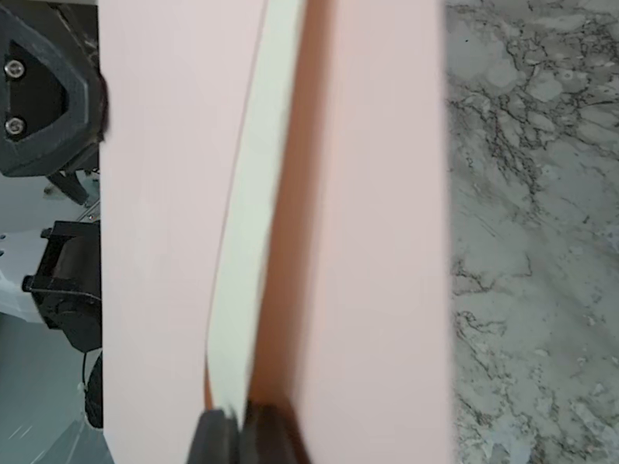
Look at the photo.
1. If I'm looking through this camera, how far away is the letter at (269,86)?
7.1 centimetres
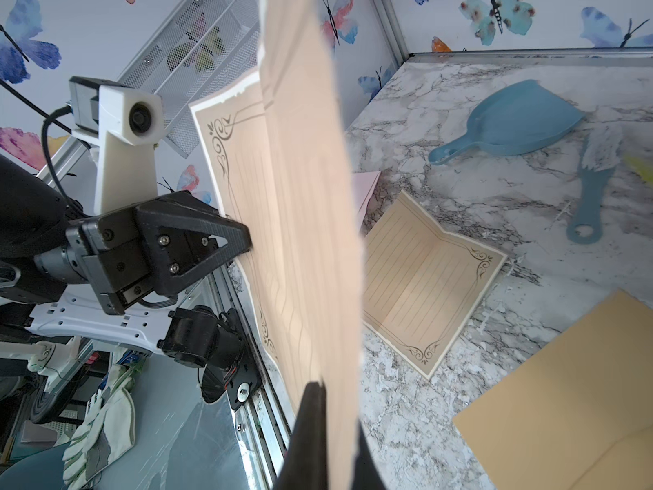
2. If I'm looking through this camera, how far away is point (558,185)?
37.7 centimetres
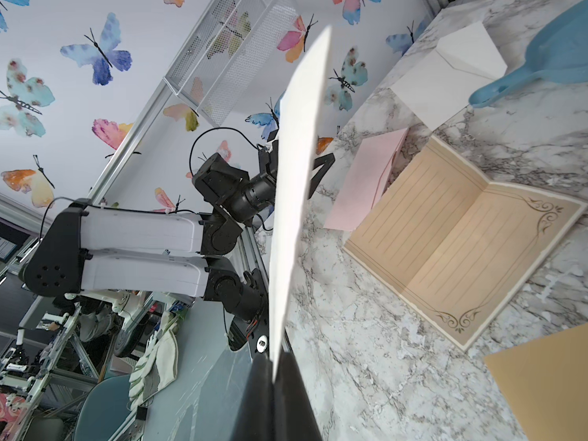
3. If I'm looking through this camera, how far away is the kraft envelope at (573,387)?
24.2 centimetres
